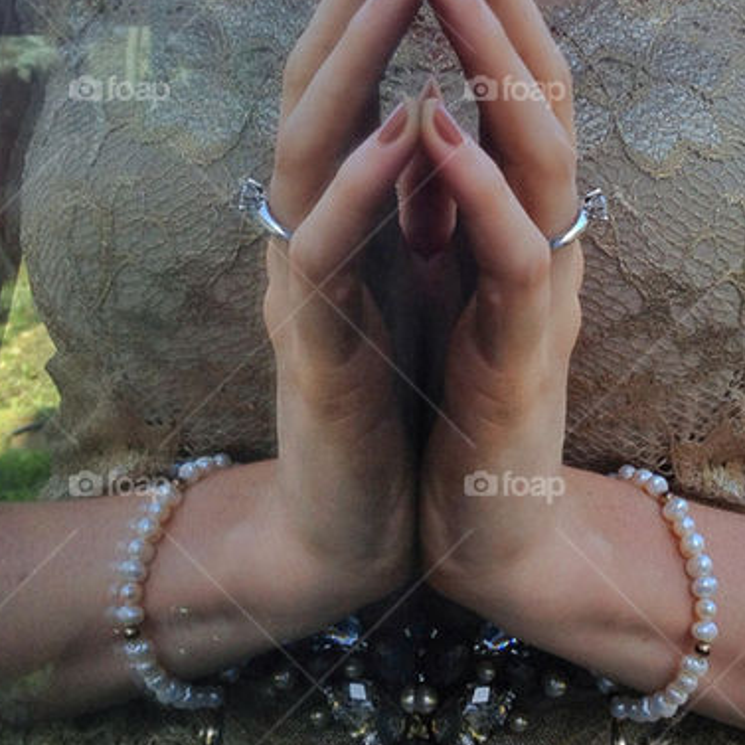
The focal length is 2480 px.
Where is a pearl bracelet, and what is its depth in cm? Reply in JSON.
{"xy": [137, 587], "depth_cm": 64.2}
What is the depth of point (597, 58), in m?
0.768
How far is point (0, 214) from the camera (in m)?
0.639
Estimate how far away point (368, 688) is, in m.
0.672
